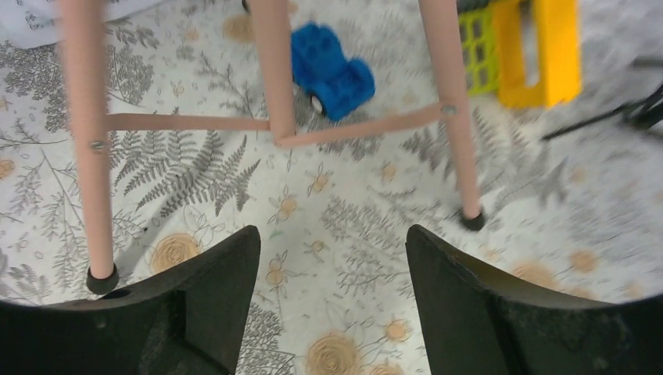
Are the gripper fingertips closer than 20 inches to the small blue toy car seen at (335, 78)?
Yes
